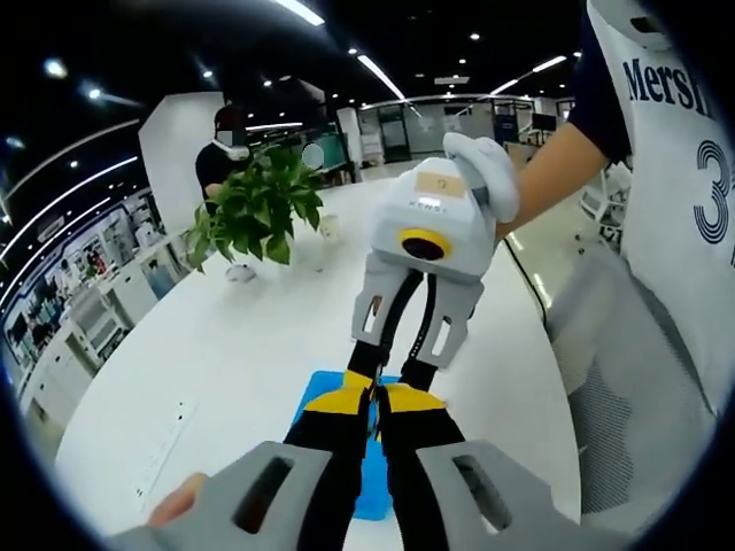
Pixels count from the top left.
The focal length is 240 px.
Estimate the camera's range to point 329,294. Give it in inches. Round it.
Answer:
approximately 21 in
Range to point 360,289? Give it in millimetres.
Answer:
approximately 524 mm
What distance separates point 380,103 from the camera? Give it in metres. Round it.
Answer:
approximately 5.13 m
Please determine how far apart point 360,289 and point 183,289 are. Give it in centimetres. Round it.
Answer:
approximately 74 cm
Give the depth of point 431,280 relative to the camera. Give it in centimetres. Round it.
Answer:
approximately 16 cm
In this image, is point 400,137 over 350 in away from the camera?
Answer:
no
